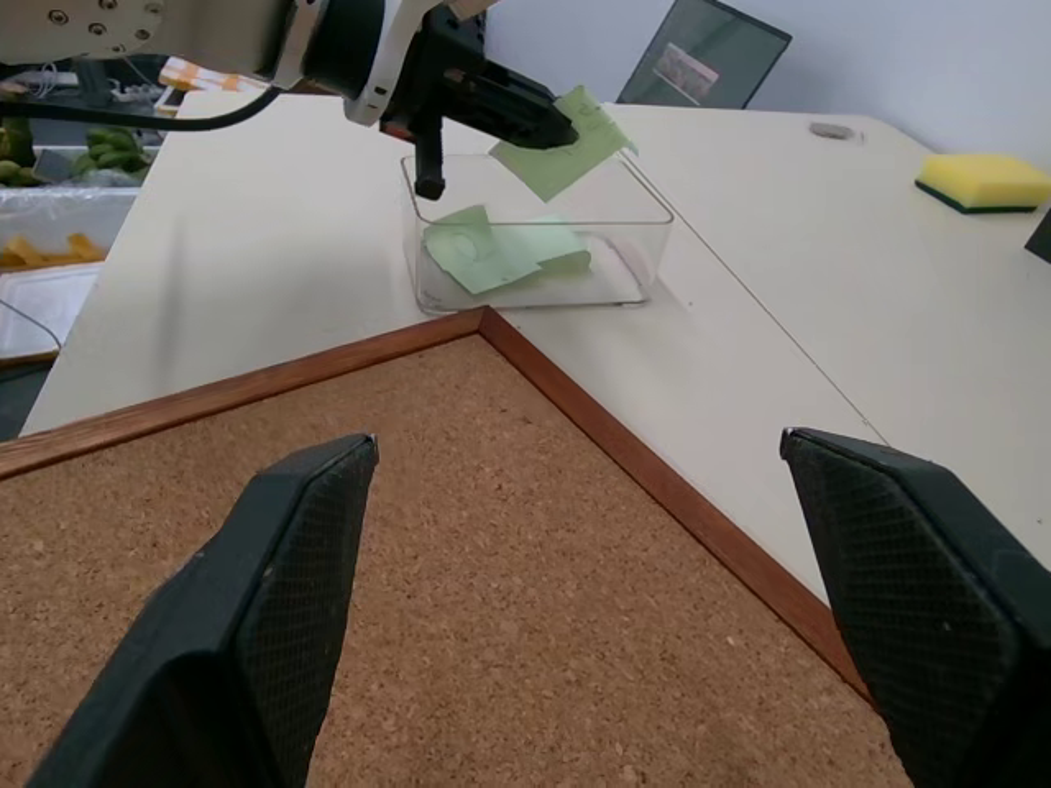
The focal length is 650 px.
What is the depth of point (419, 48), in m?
0.289
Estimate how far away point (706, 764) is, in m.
0.183
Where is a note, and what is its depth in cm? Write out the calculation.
Location: (552, 171)
Edge pixels: (522, 180), (609, 116)
Apparent size = sqrt((609 - 522)**2 + (180 - 116)**2) = 108 px
Actual size ~ 6.1 cm
Distance = focal length * actual size / apparent size = 650 * 6.1 / 108 = 36.7 cm
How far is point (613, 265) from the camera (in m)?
0.441
